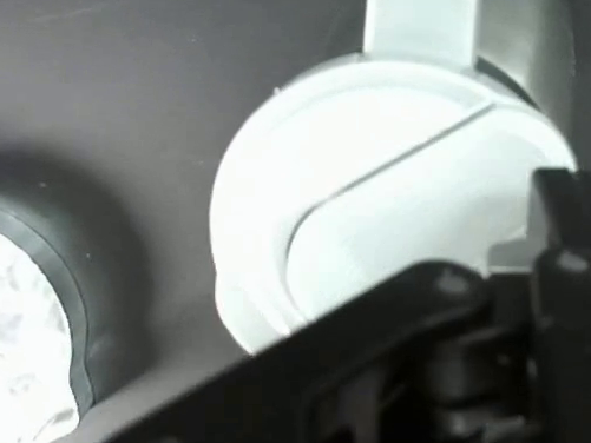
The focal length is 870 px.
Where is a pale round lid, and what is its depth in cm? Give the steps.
Location: (383, 158)
Edges: (211, 235), (544, 116)
Apparent span = √((544 - 211)² + (235 - 116)²) = 354 px
Actual span ≈ 8.2 cm
Distance from the camera = focal length · actual span / apparent span = 870 · 8.2 / 354 = 20.2 cm
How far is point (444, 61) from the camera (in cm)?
19.7
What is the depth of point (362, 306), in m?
0.115
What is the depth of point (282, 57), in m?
0.440
